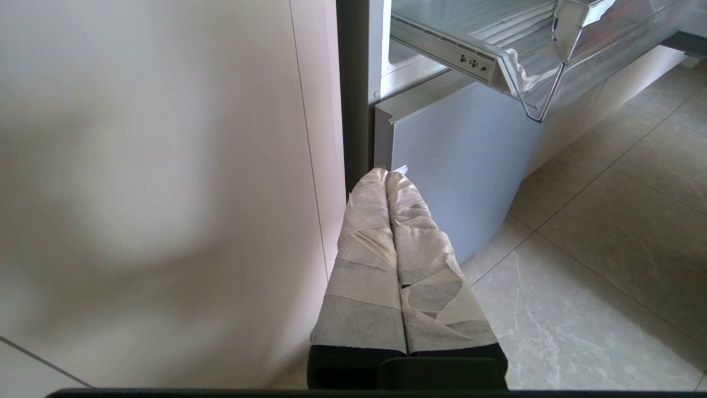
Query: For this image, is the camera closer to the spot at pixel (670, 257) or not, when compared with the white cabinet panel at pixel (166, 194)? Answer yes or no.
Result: No.
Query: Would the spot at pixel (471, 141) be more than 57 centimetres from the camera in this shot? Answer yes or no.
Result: Yes.
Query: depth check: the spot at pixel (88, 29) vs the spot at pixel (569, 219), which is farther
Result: The spot at pixel (569, 219).
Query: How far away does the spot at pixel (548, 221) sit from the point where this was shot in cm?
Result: 143 centimetres.
